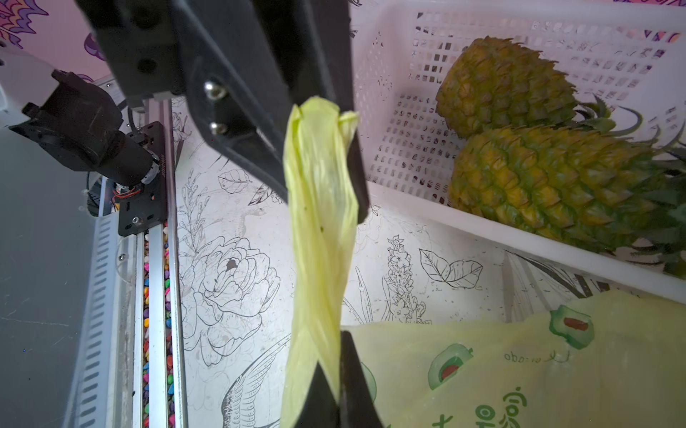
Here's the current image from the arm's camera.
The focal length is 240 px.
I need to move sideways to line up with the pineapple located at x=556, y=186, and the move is 6 inches to the right.
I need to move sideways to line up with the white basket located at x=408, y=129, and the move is 4 inches to the right.
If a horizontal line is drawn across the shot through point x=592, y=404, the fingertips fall above it.
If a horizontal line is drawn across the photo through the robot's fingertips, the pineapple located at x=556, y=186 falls above it.
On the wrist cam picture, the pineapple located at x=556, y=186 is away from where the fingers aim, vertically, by 1 inch up.
